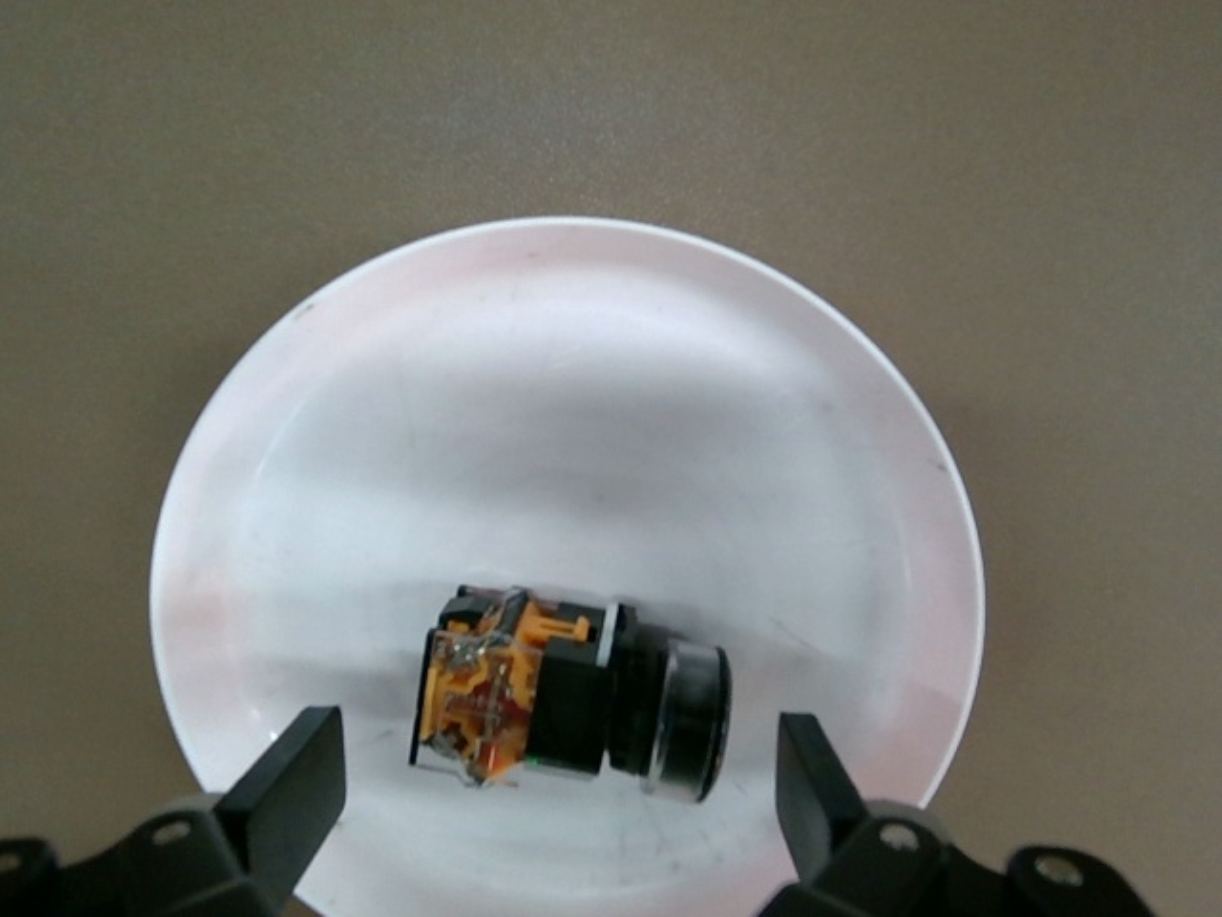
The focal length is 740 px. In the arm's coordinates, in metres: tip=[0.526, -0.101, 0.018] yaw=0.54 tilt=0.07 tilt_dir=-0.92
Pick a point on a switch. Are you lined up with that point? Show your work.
Switch: pixel (569, 688)
Spot straight below the gripper: (567, 730)
Offset right in the image ~ 0.001 m
Offset up in the image ~ 0.013 m
Image right, in the arm's axes = (cos(yaw), sin(yaw)) = (cos(0.54), sin(0.54)) = (0.858, 0.514)
Image up, in the arm's axes = (-sin(yaw), cos(yaw)) = (-0.514, 0.858)
Move = offset right * image right + offset up * image up = 0.001 * (0.858, 0.514) + 0.013 * (-0.514, 0.858) = (-0.006, 0.012) m
Target = tip + move = (0.526, -0.101) + (-0.006, 0.012) = (0.520, -0.089) m
Distance to move = sqrt((-0.006)**2 + 0.012**2) = 0.013 m
Lined up (within 0.02 m)? 0.013 < 0.02, so yes
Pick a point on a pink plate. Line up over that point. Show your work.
Pink plate: pixel (344, 459)
Spot straight below the gripper: (567, 730)
Offset right in the image ~ -0.050 m
Offset up in the image ~ 0.059 m
Image right, in the arm's axes = (cos(yaw), sin(yaw)) = (cos(0.54), sin(0.54)) = (0.858, 0.514)
Image up, in the arm's axes = (-sin(yaw), cos(yaw)) = (-0.514, 0.858)
Move = offset right * image right + offset up * image up = -0.050 * (0.858, 0.514) + 0.059 * (-0.514, 0.858) = (-0.073, 0.025) m
Target = tip + move = (0.526, -0.101) + (-0.073, 0.025) = (0.453, -0.076) m
Distance to move = sqrt((-0.073)**2 + 0.025**2) = 0.077 m
Already lined up (within 0.02 m)? 0.077 >= 0.02, so no
